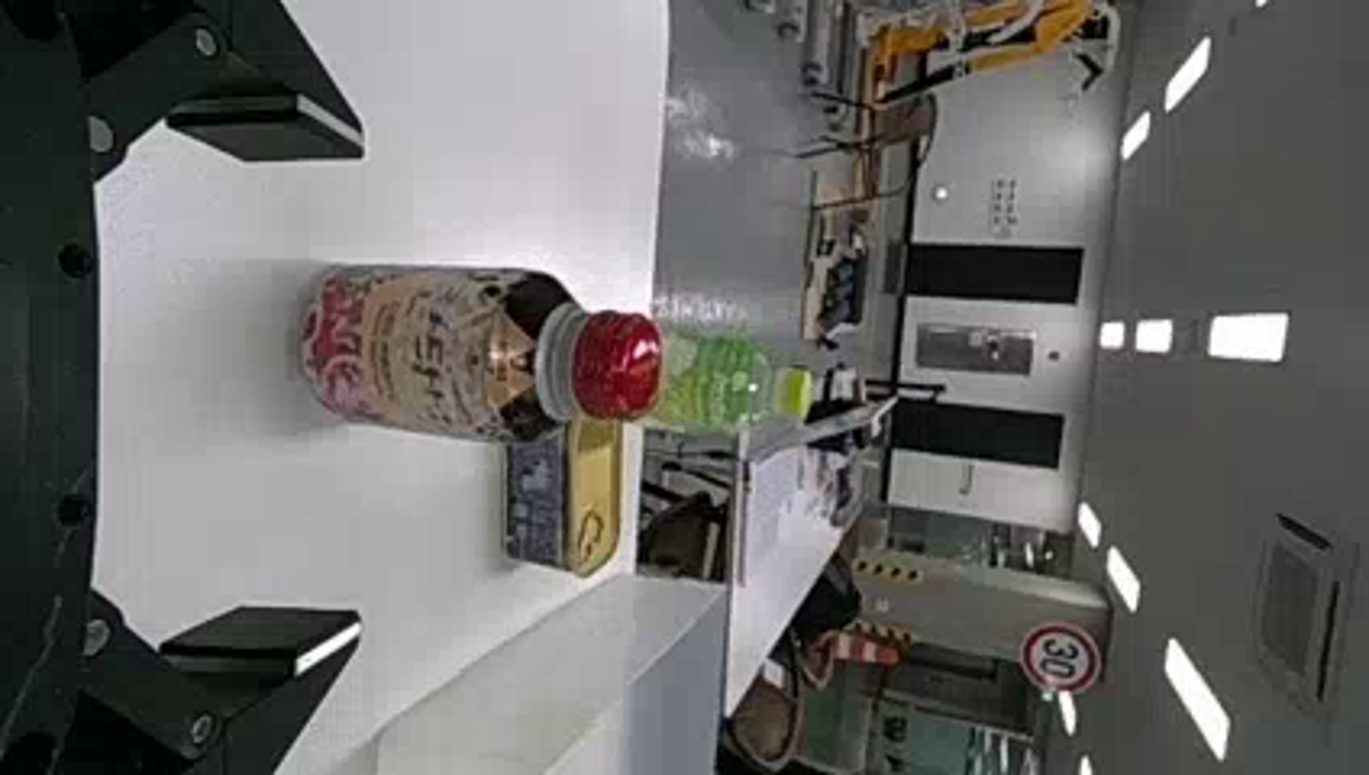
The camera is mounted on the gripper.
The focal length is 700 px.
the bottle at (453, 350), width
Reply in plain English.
About 58 mm across.
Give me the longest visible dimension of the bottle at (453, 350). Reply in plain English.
130 mm or so.
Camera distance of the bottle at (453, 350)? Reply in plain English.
Looks like 229 mm.
